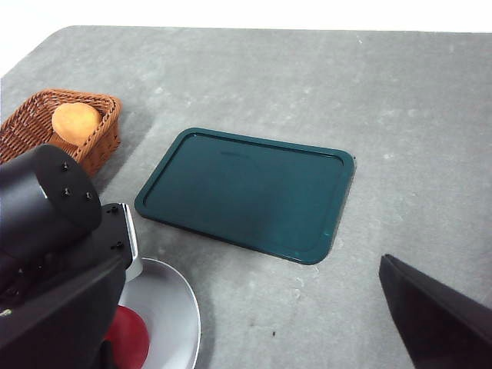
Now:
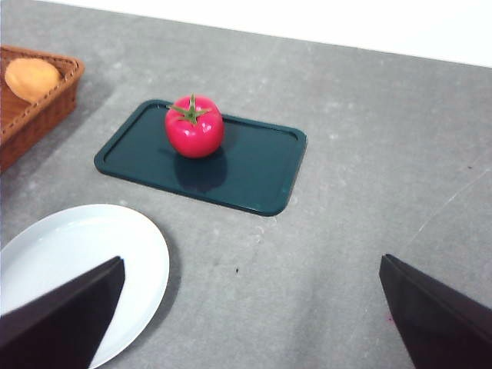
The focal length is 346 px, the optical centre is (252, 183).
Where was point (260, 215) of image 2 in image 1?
[300, 264]
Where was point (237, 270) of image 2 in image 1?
[273, 333]
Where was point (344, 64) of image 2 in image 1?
[403, 56]
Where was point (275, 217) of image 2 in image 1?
[317, 265]
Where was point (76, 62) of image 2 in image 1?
[113, 101]
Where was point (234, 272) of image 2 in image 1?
[270, 336]
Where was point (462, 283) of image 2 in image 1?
out of view
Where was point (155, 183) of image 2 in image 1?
[191, 227]
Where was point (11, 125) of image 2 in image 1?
hidden
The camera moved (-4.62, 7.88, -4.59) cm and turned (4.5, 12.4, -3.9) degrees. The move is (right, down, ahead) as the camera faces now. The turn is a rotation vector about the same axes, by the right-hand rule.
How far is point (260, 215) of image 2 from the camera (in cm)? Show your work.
In image 1: (300, 264)
Lens distortion: small
Corrected for the turn = (300, 264) rotated by (-4.5, -12.4, 3.9) degrees = (218, 293)
Disparity in y = 293 - 215 = 78 px
Pixels from centre = 293 - 183 = 110 px
Depth = (focal length · move down - pixels from centre · move ahead) / disparity = (346 · 7.88 - 110 · (-4.59)) / 78 = (2726.48 - (-504.9)) / 78 = 3231.38 / 78 = 41.4 cm
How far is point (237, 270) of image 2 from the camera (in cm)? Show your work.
In image 1: (273, 333)
Lens distortion: small
Corrected for the turn = (273, 333) rotated by (-4.5, -12.4, 3.9) degrees = (185, 367)
Disparity in y = 367 - 270 = 97 px
Pixels from centre = 367 - 183 = 184 px
Depth = (focal length · move down - pixels from centre · move ahead) / disparity = (346 · 7.88 - 184 · (-4.59)) / 97 = (2726.48 - (-844.56)) / 97 = 3571.04 / 97 = 36.8 cm
